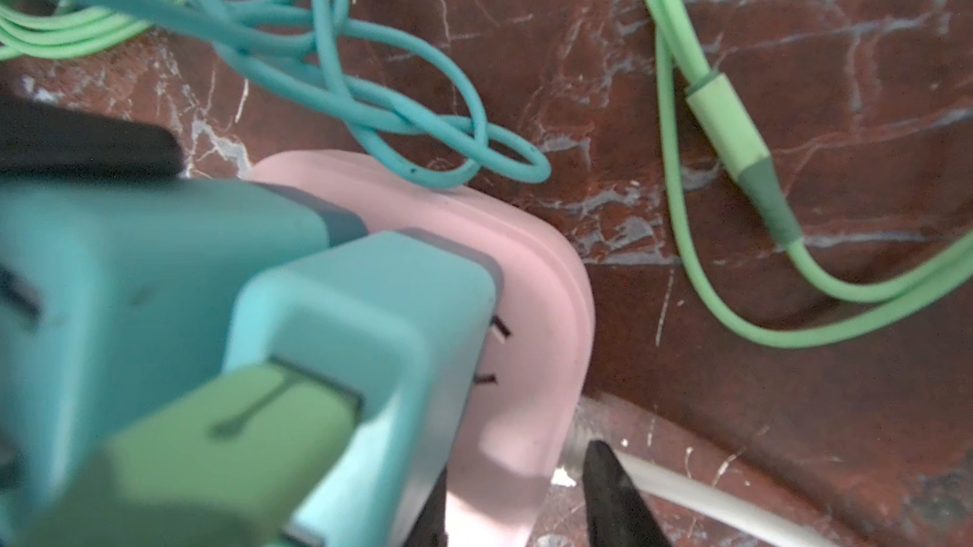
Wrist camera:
Operator: If both were identical tools, which would look smaller to this wrist camera, the pink power strip @ [519, 412] or the teal charger plug @ [107, 273]?
Robot: The pink power strip
Operator: Looking at the front of a transparency of this image, is the pink power strip @ [519, 412] on the left or right of the teal charger plug @ [107, 273]?
Robot: Right
Operator: Someone behind the camera is looking at the teal charger plug @ [107, 273]. Which way should they turn their head to see the pink power strip @ [519, 412], left or right?
Robot: Right
